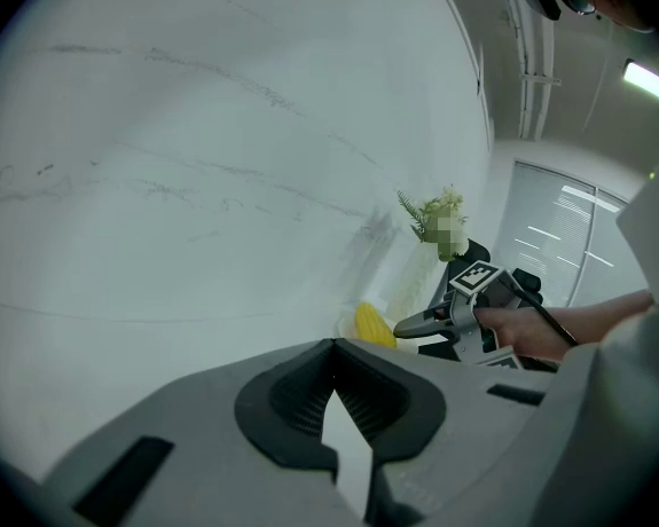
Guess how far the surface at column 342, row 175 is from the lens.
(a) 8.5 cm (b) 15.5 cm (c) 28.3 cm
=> c
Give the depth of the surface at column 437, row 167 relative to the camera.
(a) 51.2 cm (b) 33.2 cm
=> a
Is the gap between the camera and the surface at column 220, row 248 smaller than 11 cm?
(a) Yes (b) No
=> b
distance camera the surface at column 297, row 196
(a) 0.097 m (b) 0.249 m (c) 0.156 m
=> b
